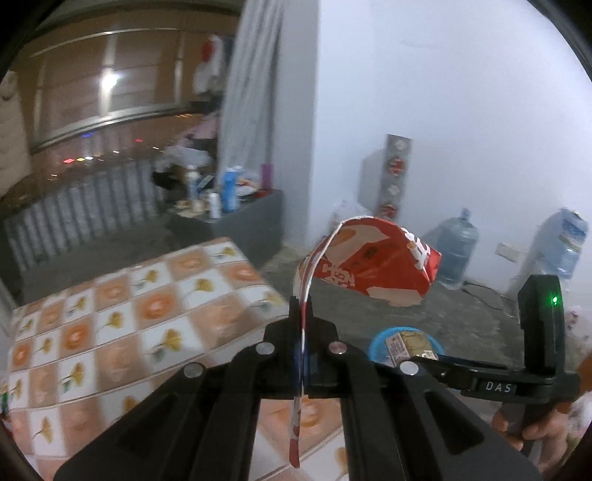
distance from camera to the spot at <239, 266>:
1.6 feet
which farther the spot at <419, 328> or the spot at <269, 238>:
The spot at <269, 238>
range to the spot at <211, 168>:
4.7 feet
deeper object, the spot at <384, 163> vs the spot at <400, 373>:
The spot at <384, 163>
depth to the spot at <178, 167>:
4.6 feet
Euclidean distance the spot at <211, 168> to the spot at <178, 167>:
0.8 feet
